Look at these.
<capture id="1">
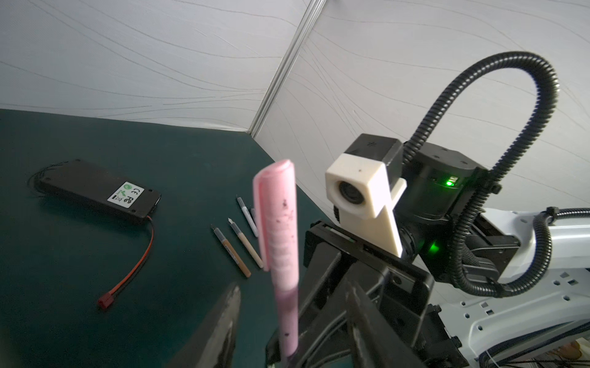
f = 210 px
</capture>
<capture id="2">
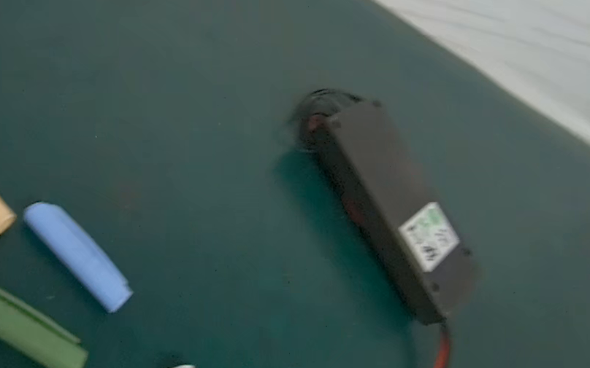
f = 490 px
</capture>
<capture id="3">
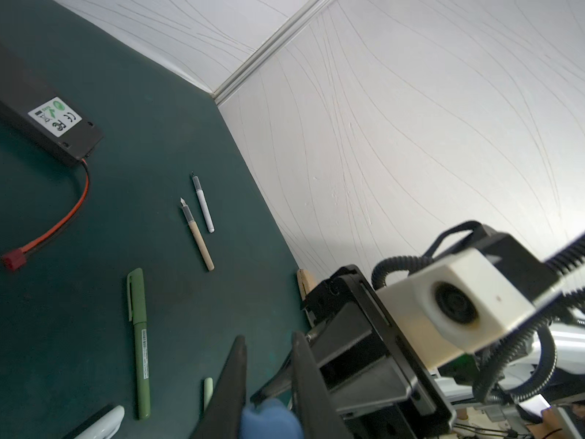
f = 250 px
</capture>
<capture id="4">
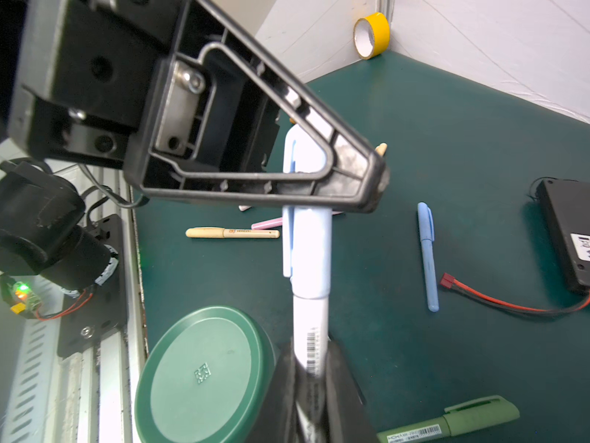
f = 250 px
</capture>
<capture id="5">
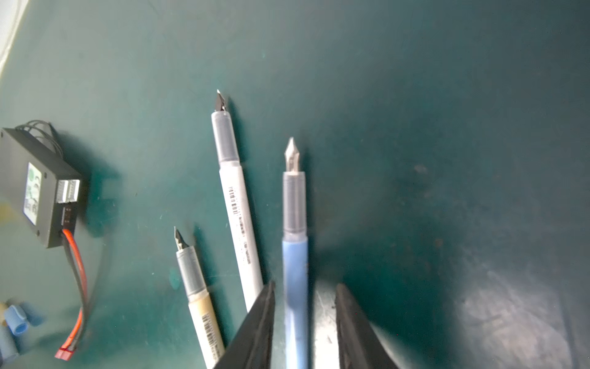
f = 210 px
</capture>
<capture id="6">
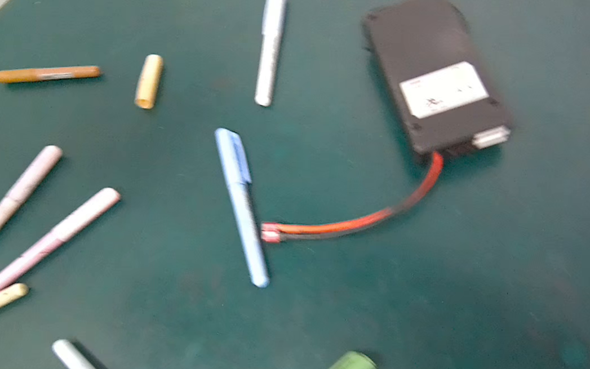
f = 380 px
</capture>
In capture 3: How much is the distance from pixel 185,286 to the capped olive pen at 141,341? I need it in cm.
About 9.8 cm.
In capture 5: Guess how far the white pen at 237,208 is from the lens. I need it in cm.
About 11.4 cm.
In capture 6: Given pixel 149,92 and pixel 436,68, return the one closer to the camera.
Pixel 436,68.
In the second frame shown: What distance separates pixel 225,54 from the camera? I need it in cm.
About 34.9 cm.
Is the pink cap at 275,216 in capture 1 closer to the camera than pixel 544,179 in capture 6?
Yes.
